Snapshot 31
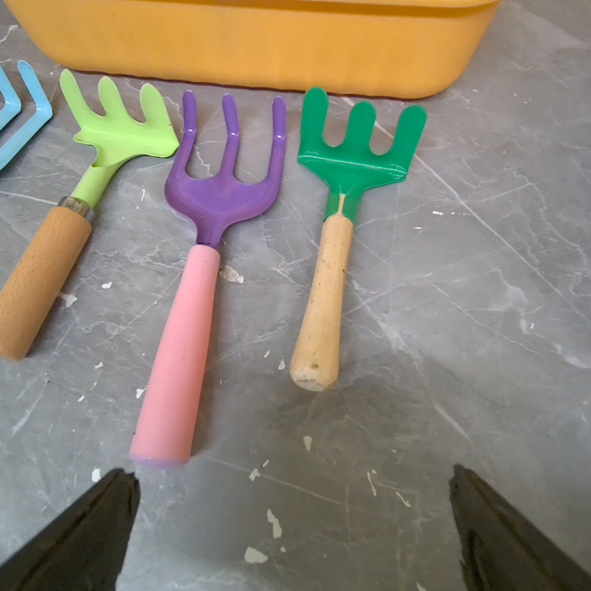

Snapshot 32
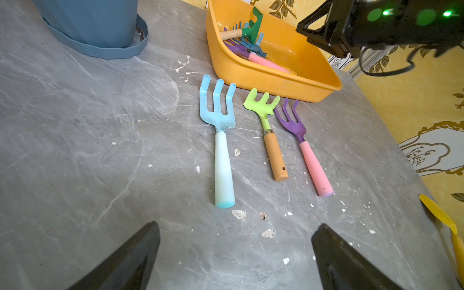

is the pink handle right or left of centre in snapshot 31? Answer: left
